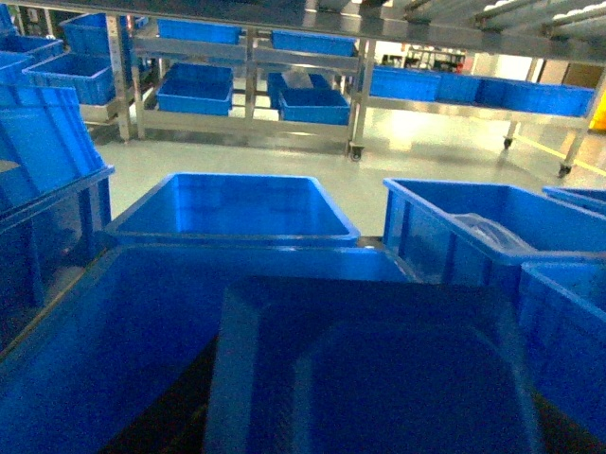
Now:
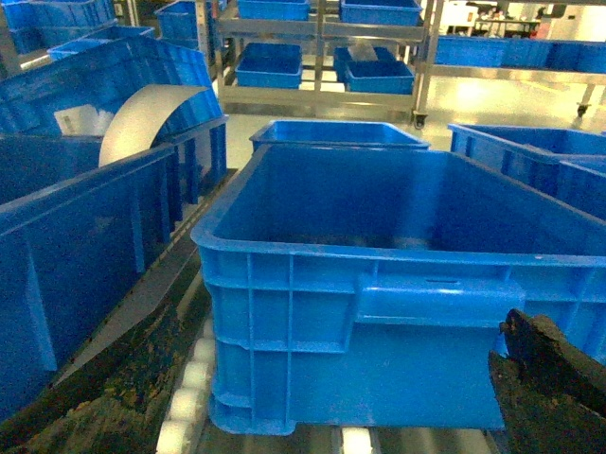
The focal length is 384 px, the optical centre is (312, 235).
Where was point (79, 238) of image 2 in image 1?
out of view
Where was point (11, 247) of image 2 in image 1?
out of view
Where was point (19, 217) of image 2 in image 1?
out of view
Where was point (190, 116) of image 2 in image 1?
[27, 187]
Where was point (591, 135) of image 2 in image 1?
[534, 195]
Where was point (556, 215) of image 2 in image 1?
out of view
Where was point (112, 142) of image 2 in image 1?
out of view
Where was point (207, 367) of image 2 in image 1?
out of view
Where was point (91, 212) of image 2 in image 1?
out of view
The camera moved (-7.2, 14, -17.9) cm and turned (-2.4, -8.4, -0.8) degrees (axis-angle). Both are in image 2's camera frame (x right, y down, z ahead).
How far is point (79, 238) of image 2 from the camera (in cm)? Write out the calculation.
In image 1: out of view, so can't triangulate
Depth ~ 36.9 cm
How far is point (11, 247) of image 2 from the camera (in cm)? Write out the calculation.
In image 1: out of view, so can't triangulate
Depth ~ 28.1 cm
